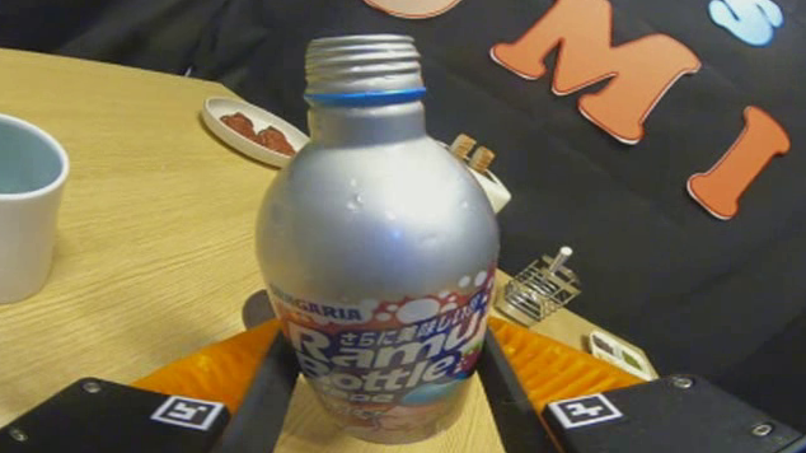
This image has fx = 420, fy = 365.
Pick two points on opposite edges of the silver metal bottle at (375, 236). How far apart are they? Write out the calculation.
Physical span ≈ 6.4 cm
Opposite edges: (257, 217), (498, 257)
Span in pixels = √((498 - 257)² + (257 - 217)²) = 244 px
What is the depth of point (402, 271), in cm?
9.2
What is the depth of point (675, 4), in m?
0.630
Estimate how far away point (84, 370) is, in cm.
14.4
